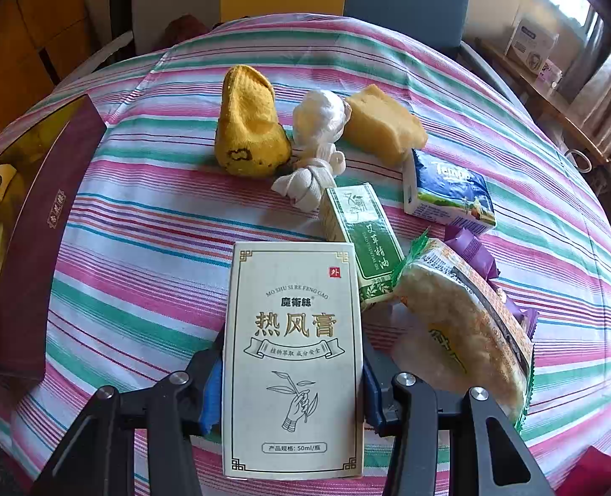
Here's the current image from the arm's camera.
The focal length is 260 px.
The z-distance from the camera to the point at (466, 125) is 9.9 in.
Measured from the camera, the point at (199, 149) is 7.7 in away.
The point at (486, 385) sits 3.3 in from the camera.
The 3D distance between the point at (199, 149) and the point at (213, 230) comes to 3.3 in.
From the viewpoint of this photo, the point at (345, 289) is 3.9 in away.
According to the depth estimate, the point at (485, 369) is 3.3 in from the camera.
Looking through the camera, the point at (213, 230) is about 6.5 in away.
